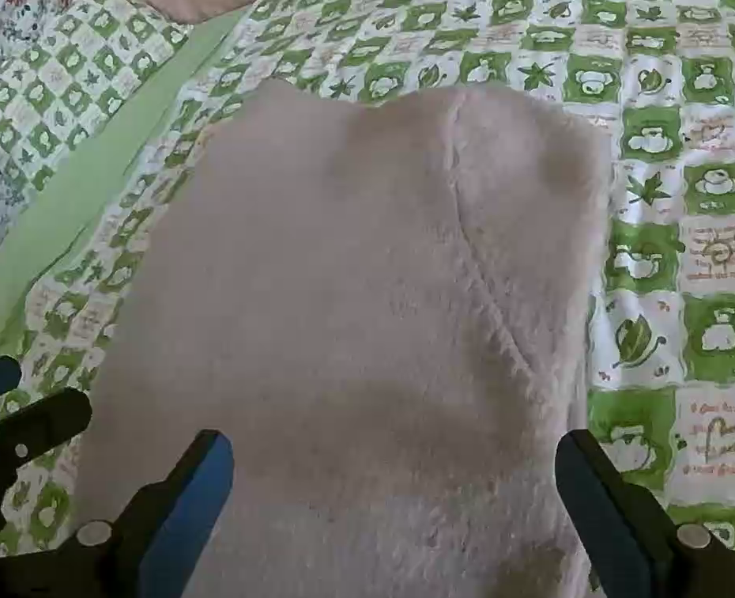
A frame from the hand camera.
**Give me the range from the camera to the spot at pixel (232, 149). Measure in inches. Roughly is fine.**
About 11 inches from the camera.

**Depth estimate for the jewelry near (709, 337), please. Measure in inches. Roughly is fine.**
I can't spot any jewelry.

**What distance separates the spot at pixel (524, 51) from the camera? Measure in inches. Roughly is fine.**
12 inches from the camera.

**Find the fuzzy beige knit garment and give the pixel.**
(351, 385)

